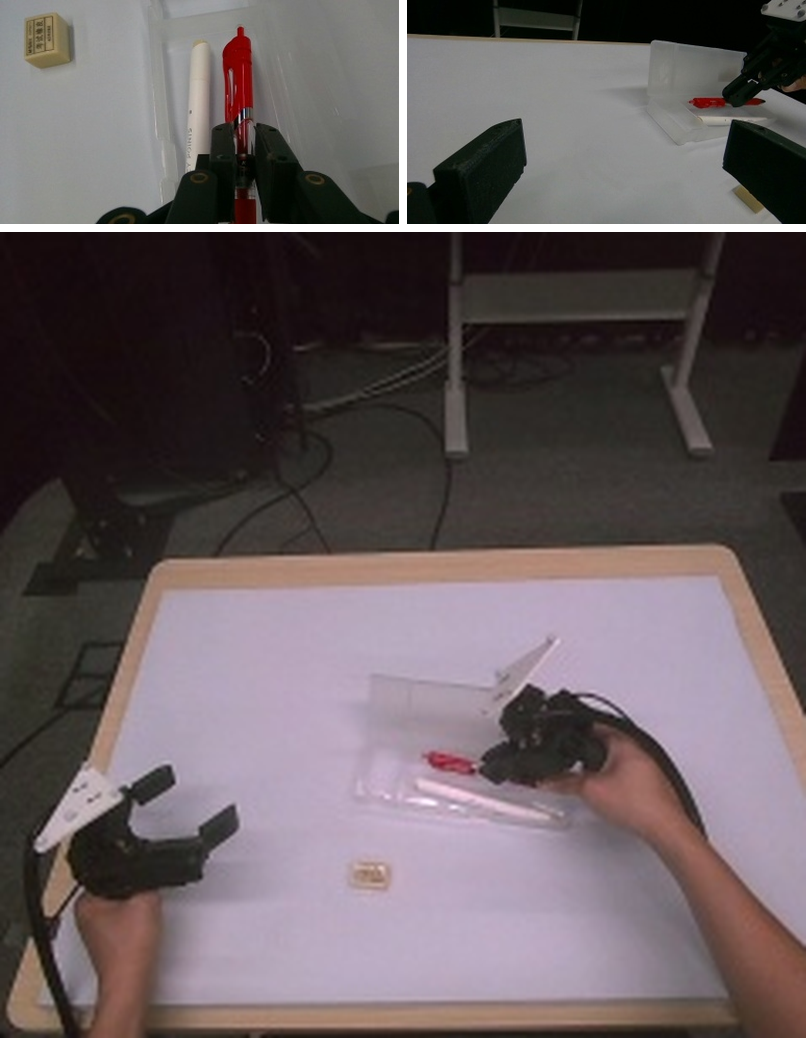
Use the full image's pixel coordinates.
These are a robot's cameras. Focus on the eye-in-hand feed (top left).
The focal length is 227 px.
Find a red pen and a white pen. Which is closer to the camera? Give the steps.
Red pen: at (237, 68), depth ≈ 9.7 cm
White pen: at (199, 99), depth ≈ 13.3 cm
Compare the depths: 9.7 < 13.3
Closer to the camera: red pen
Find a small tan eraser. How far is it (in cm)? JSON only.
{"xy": [46, 40], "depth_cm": 14.8}
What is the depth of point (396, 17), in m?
0.16
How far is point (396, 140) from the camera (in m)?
0.14
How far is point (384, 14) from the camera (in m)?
0.16
